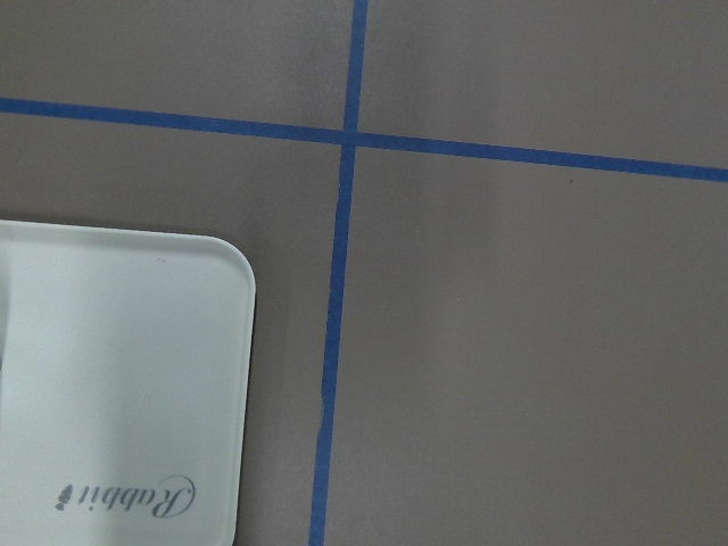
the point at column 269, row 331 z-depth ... 36.0 centimeters
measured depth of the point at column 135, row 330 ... 35.2 centimeters
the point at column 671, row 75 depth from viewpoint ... 39.4 centimeters
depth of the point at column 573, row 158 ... 38.4 centimeters
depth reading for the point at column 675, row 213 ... 38.7 centimeters
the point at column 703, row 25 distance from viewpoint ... 39.8 centimeters
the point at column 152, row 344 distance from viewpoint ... 35.2 centimeters
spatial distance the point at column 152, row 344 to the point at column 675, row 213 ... 38.4 centimeters
